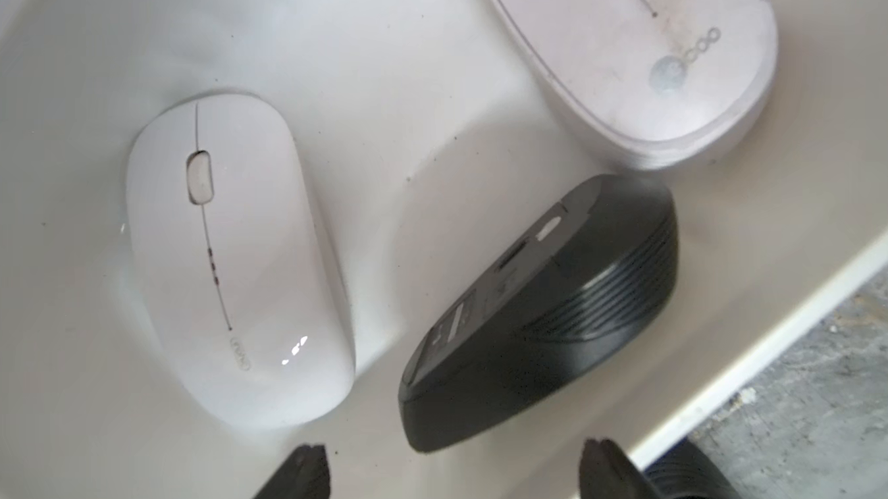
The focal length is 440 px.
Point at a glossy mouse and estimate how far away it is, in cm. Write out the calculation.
Location: (239, 278)
Edge pixels: (183, 104), (286, 425)
Size in pixels = sqrt((286 - 183)^2 + (425 - 104)^2) = 337 px
Real size ≈ 10.3 cm
Depth = focal length * real size / size in pixels = 440 * 10.3 / 337 = 13.4 cm
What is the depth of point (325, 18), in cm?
14.7
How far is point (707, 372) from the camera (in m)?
0.112
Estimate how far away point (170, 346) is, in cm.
13.8
